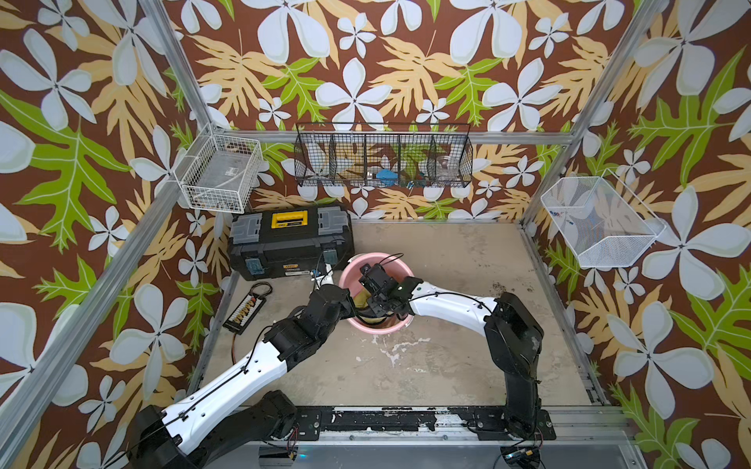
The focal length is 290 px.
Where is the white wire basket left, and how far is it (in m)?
(220, 172), 0.878 m
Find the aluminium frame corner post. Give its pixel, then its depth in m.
(608, 82), 0.812 m
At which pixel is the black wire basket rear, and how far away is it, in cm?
(341, 154), 99.2 cm
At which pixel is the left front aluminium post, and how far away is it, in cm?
(77, 326), 49.4 cm
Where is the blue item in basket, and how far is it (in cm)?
(387, 176), 96.2 cm
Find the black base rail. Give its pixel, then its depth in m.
(491, 422), 0.760 m
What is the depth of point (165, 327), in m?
0.749
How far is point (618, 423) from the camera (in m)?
0.790
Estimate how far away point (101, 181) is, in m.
0.569
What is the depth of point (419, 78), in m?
0.828
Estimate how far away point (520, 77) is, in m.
0.824
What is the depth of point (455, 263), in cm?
109.2
